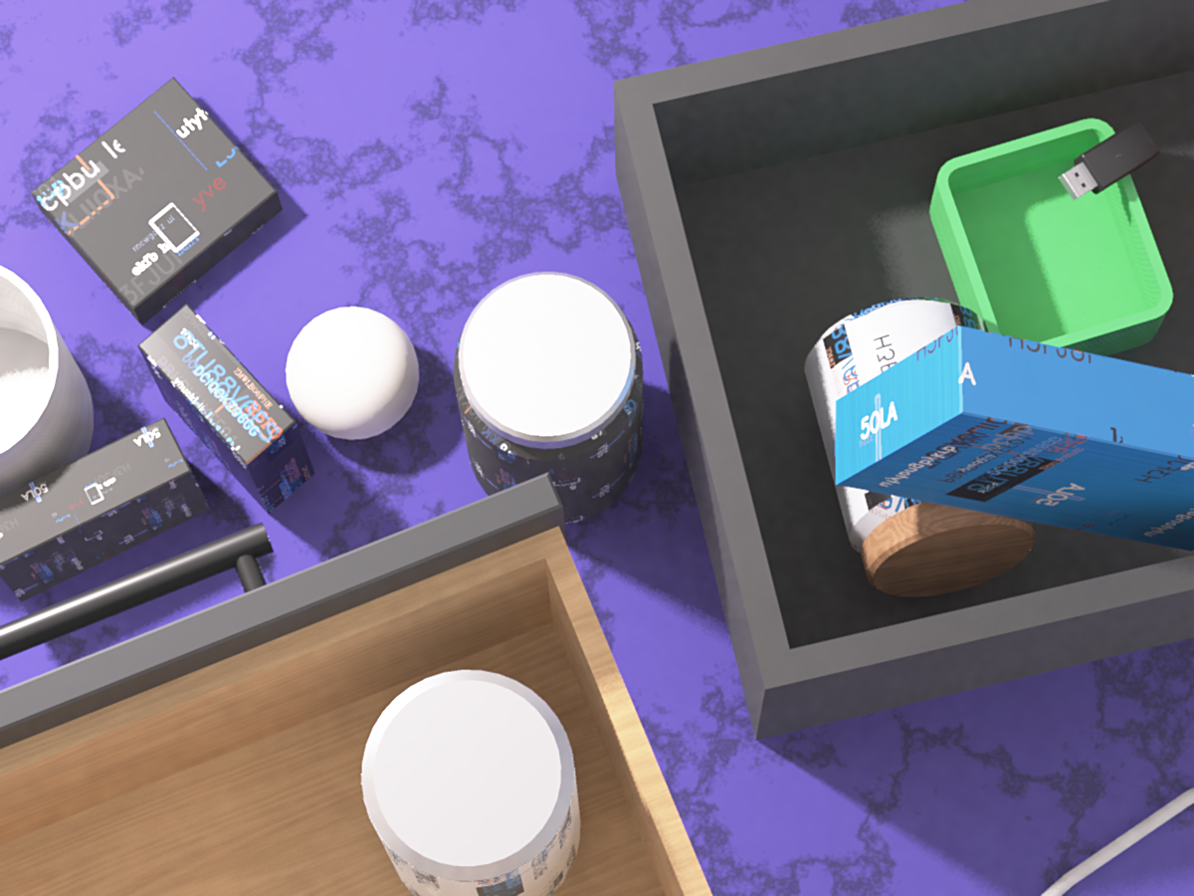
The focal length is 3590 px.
In this image, the depth of the tray located at [1050, 246] is roughly 1.57 m.
The depth at the plug located at [1109, 161] is 1.53 m.
The jar located at [551, 390] is at a depth of 1.42 m.
In this image, the depth of the spot at pixel [1151, 869] is roughly 1.51 m.
From the camera's viewpoint, the closer of the box located at [227, 408] and the spot at pixel [155, 764] is the spot at pixel [155, 764].
